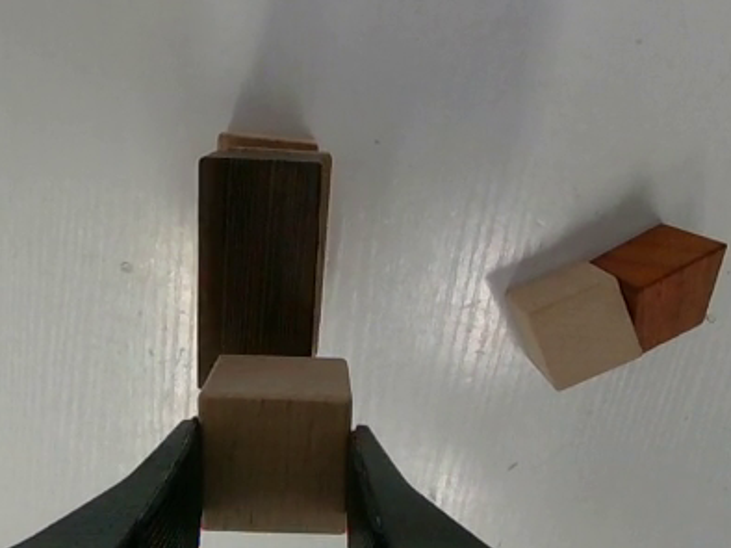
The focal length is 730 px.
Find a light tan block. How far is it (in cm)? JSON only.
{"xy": [277, 430], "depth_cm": 14.4}
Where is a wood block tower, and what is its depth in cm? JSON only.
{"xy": [260, 253], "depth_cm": 18.0}
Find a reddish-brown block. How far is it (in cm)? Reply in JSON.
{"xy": [665, 283], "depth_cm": 21.7}
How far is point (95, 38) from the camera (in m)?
0.230
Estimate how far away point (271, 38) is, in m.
0.230
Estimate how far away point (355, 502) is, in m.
0.100
